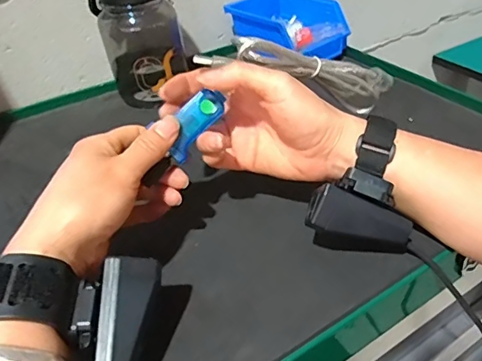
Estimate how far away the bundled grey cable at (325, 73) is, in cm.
38.0
